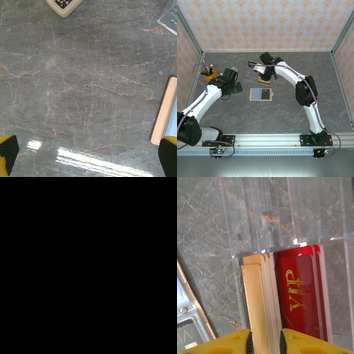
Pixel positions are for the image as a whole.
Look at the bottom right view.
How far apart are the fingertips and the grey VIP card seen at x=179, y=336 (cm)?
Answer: roughly 10.0 cm
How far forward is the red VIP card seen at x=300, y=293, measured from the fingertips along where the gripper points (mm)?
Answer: 21 mm more.
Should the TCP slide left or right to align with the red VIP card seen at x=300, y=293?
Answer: Right, no doubt.
